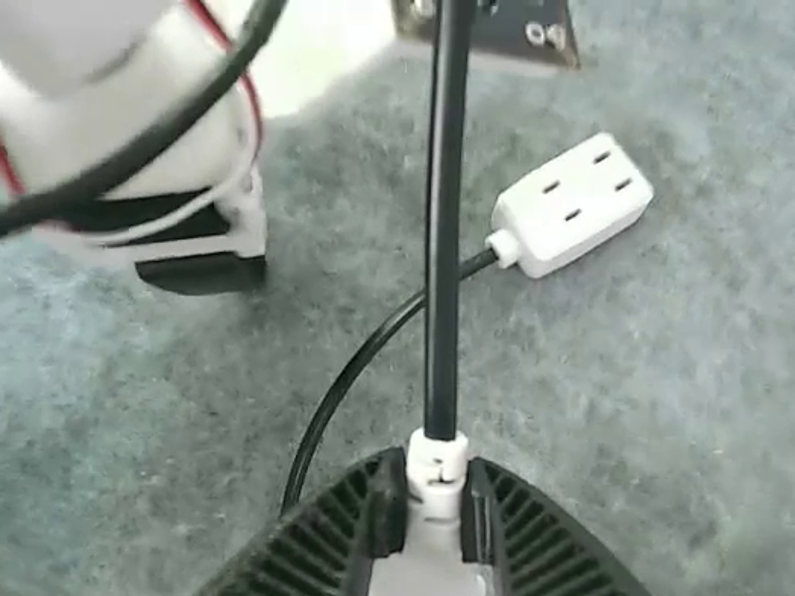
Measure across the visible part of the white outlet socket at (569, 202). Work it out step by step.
True size ≈ 3.2 cm
Edge pixels: (545, 164), (596, 245)
Size in the image = √((596 - 545)² + (245 - 164)²) = 96 px
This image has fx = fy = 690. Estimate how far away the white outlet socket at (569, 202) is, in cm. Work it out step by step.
Distance from the camera = focal length · true size / size in the image = 690 · 3.2 / 96 = 23.0 cm
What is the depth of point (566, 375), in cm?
23.6
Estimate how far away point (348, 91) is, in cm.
24.9
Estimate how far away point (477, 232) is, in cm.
24.3
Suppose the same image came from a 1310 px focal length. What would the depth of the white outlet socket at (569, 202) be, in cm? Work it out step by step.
Distance from the camera = focal length · true size / size in the image = 1310 · 3.2 / 96 = 43.7 cm
